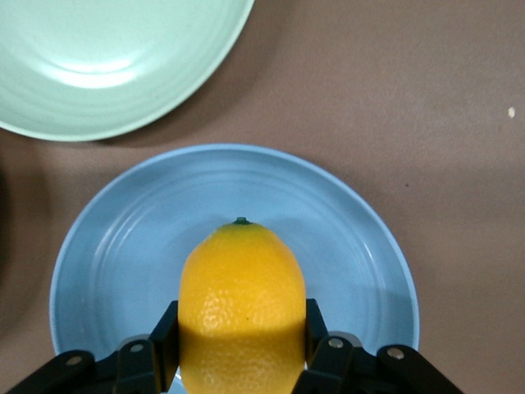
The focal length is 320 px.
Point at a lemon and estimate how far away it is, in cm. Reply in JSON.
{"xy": [243, 295], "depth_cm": 12.5}
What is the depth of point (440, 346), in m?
0.19
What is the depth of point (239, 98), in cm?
17.6
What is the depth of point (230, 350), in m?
0.12
